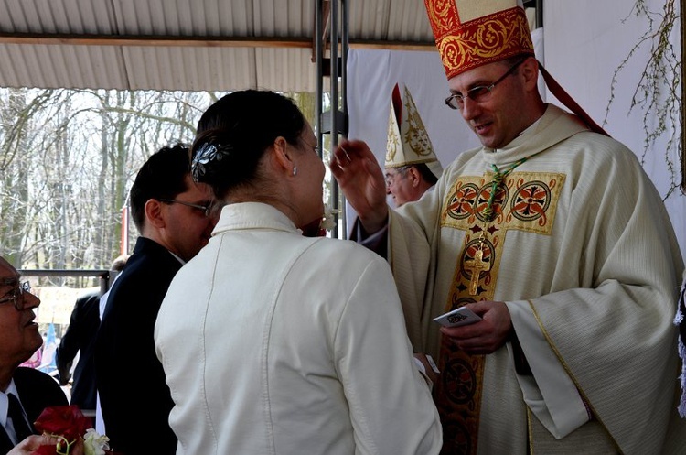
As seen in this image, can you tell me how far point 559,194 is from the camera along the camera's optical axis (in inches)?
85.7

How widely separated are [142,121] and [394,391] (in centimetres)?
1114

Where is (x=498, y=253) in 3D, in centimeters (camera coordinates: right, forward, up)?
(44, 224, -7)

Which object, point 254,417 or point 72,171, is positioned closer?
point 254,417

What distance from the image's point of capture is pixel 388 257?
2256mm

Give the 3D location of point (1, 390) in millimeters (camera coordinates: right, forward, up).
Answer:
(-946, 2162, -451)

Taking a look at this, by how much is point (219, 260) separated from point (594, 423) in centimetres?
112

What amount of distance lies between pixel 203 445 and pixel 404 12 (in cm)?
491

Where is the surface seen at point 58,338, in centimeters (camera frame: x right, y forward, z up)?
(-404, 1106, -157)

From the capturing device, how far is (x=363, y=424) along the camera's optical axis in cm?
133

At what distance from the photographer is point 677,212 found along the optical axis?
107 inches

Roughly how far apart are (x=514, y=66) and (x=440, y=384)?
0.97 metres

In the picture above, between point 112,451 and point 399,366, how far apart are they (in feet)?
2.82

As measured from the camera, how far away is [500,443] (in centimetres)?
211

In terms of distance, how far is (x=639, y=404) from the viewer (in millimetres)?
1964

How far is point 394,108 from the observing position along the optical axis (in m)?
3.60

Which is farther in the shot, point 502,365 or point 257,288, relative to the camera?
point 502,365

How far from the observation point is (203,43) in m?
5.89

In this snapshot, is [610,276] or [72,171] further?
[72,171]

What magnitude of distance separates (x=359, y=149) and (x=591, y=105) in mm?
1687

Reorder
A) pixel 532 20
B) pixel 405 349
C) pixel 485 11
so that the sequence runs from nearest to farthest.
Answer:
pixel 405 349, pixel 485 11, pixel 532 20

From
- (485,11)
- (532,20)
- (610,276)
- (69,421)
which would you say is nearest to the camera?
(69,421)

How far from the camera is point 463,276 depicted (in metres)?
2.30
